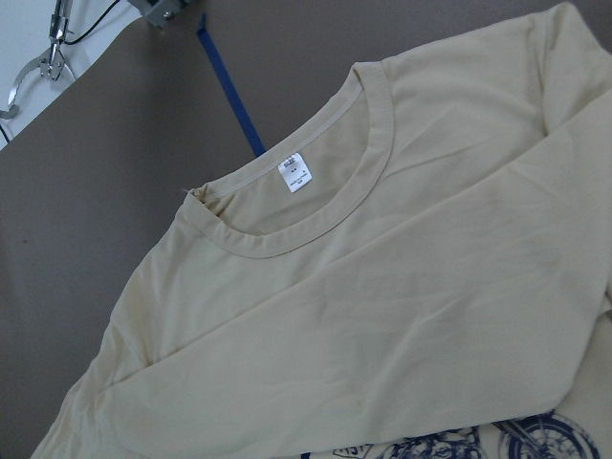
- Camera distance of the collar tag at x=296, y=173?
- Around 343 millimetres
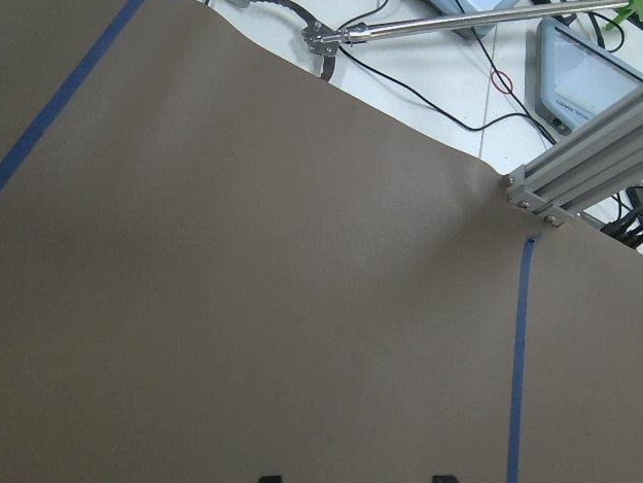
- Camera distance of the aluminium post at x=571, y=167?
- Around 403 millimetres
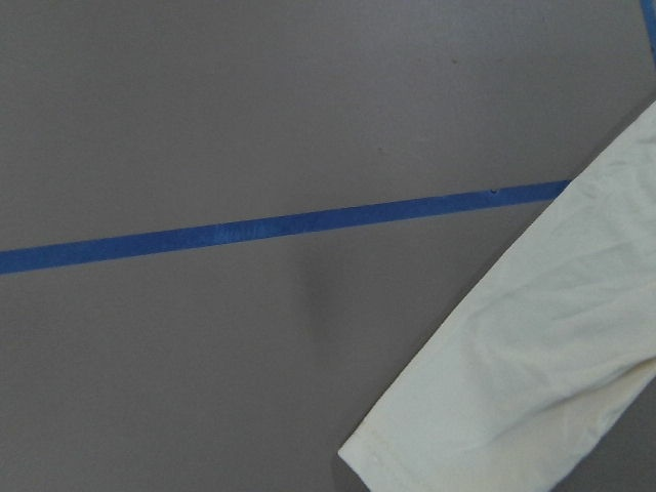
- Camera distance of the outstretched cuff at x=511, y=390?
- Around 242 millimetres
